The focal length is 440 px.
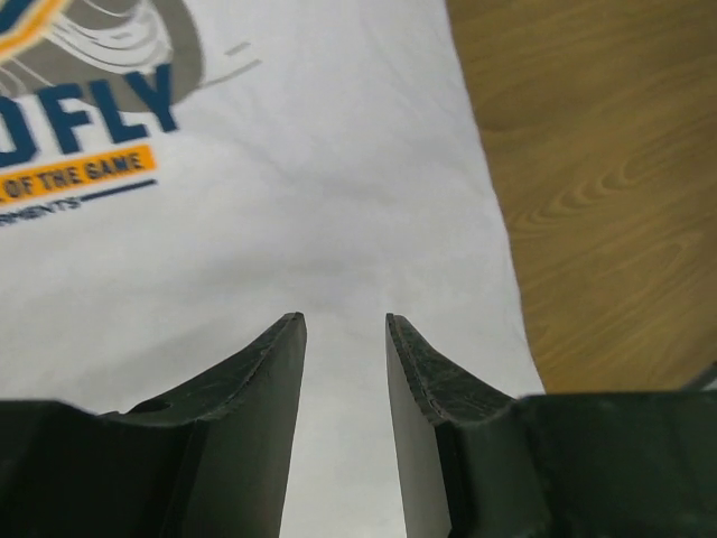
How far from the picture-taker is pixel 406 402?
9.6 cm

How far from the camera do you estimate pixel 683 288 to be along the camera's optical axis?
35.7 centimetres

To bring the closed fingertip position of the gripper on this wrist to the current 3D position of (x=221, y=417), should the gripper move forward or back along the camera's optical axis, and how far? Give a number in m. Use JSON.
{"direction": "back", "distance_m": 0.083}

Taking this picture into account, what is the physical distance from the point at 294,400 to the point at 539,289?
21.3 cm

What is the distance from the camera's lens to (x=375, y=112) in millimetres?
234

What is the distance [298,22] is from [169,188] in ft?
0.34

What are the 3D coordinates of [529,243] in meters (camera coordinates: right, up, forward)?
(0.109, 0.021, 0.285)

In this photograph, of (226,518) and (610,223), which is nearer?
(226,518)

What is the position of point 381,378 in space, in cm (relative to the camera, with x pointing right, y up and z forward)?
(1.1, -5.9, 25.0)

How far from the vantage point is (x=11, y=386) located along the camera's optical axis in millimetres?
180

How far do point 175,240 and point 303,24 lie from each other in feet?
0.40

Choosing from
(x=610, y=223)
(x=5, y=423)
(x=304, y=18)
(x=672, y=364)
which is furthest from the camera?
(x=672, y=364)

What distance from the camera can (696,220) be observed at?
35.6 centimetres

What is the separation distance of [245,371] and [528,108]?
10.10 inches

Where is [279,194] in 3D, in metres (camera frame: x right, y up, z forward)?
(-0.041, 0.040, 0.217)

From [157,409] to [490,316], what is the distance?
23.5 cm

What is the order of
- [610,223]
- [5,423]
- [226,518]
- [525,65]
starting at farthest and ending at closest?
[610,223] > [525,65] > [226,518] > [5,423]

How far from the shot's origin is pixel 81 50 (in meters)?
0.18

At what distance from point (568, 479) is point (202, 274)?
7.76 inches

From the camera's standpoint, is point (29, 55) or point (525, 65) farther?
point (525, 65)

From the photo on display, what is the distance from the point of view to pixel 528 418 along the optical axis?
3.6 cm

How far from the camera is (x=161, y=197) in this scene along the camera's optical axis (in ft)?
0.64

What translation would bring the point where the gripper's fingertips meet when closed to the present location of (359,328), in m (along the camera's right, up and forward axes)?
(0.004, -0.013, 0.092)

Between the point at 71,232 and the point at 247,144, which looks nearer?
the point at 71,232

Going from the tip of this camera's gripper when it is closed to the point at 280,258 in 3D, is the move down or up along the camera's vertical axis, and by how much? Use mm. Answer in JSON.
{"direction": "up", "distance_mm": 25}

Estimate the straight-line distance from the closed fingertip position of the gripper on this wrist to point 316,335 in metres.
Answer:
0.09

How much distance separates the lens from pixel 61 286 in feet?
0.60
